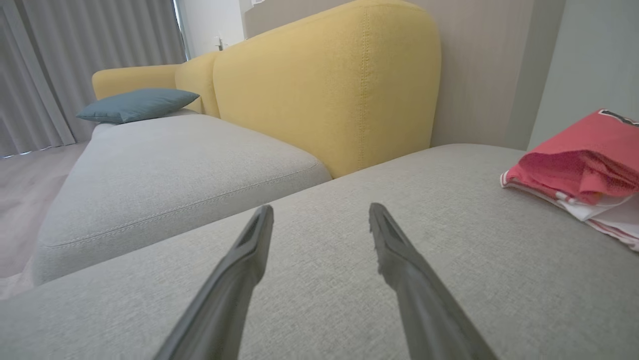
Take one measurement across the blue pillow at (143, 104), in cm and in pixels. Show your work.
Physical span ~ 67.9 cm
Edges: (76, 115), (199, 95)
Span in pixels = sqrt((199 - 76)**2 + (115 - 95)**2) = 125 px
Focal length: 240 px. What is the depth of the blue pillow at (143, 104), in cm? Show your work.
Distance from the camera = focal length * physical span / span in pixels = 240 * 67.9 / 125 = 130.4 cm
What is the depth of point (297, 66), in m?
0.648
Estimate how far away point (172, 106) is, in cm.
136.6
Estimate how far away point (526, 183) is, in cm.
26.8
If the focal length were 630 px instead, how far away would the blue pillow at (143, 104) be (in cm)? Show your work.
Distance from the camera = focal length * physical span / span in pixels = 630 * 67.9 / 125 = 342.2 cm
